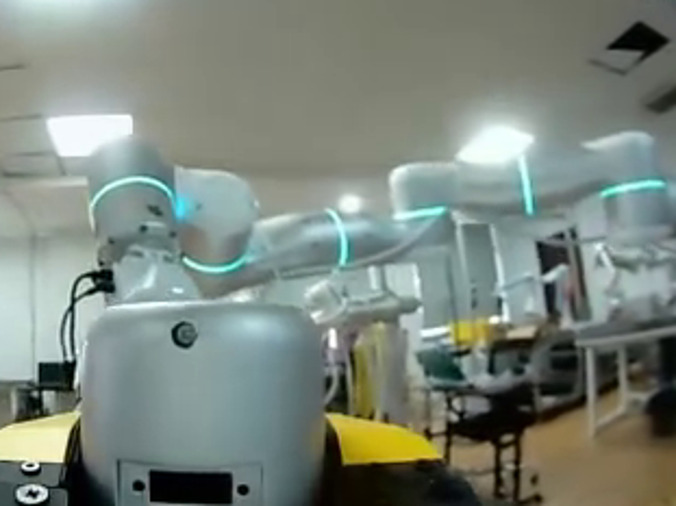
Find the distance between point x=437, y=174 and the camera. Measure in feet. About 2.6 ft
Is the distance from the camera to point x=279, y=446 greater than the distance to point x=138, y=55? No
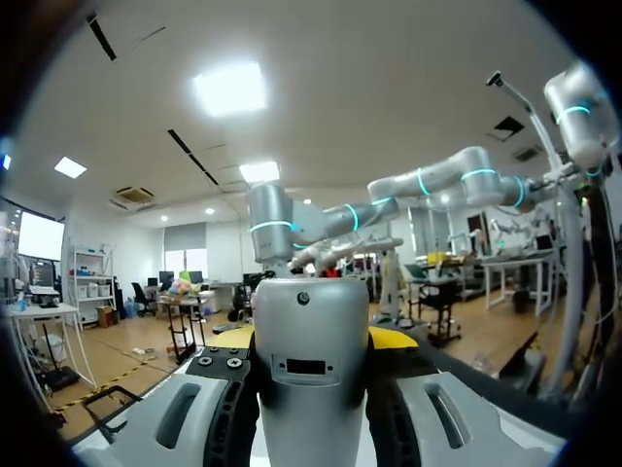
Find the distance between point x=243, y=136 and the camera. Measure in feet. About 7.3 ft
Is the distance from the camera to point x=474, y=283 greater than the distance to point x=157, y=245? No
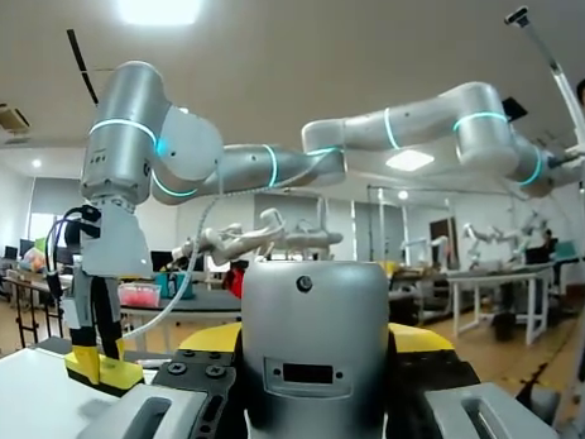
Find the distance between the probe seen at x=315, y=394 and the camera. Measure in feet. About 0.2 ft
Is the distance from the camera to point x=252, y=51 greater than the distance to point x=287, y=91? No
